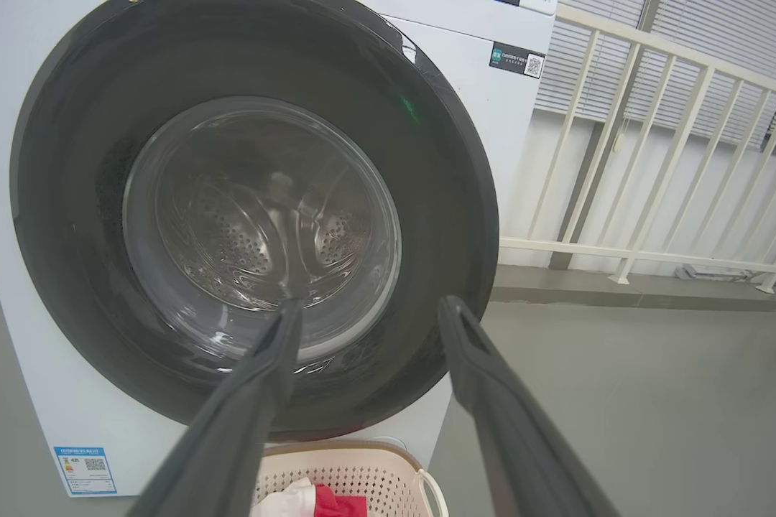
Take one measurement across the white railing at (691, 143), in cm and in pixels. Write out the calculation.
Actual span ≈ 86.9 cm
Opposite edges: (663, 262), (713, 57)
Span in pixels = sqrt((713 - 663)^2 + (262 - 57)^2) = 211 px
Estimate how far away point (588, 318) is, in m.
1.37
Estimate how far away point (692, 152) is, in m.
1.44
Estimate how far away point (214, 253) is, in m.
0.46
